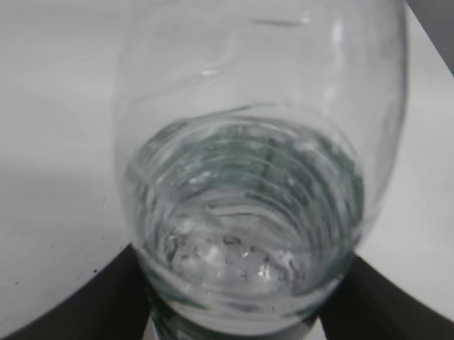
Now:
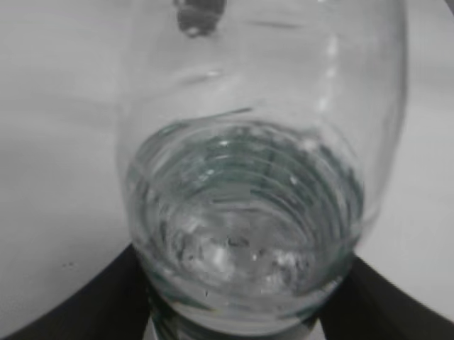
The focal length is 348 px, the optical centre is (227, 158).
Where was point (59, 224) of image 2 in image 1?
[11, 241]
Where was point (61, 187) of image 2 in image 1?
[10, 202]
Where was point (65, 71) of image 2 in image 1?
[7, 81]
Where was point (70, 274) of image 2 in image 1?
[26, 290]
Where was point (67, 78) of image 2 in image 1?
[10, 88]
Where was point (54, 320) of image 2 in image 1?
on the gripper
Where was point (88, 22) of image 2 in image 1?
[29, 27]
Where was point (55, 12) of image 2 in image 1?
out of view
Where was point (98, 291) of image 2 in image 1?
on the gripper
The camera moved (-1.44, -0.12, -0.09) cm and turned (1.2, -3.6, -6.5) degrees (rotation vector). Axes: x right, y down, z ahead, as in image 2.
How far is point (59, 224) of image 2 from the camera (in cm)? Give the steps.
Same point in image 1: (11, 241)
Lens distortion: small
With the camera's turn undone = (11, 241) rotated by (-1.2, 3.6, 6.5) degrees = (31, 223)
Disparity in x = 31 - 59 = -28 px
Pixels from centre = 31 - 227 = -196 px
Depth = (focal length × move right - pixels from centre × move ahead) / disparity = (348 × (-1.44) - (-196) × (-0.09)) / (-28) = (-501.12 - 17.64) / (-28) = -518.76 / (-28) = 18.5 cm
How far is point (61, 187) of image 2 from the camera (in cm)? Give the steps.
Same point in image 1: (10, 202)
Lens distortion: small
With the camera's turn undone = (10, 202) rotated by (-1.2, 3.6, 6.5) degrees = (35, 185)
Disparity in x = 35 - 61 = -26 px
Pixels from centre = 35 - 227 = -192 px
Depth = (focal length × move right - pixels from centre × move ahead) / disparity = (348 × (-1.44) - (-192) × (-0.09)) / (-26) = (-501.12 - 17.28) / (-26) = -518.4 / (-26) = 19.9 cm
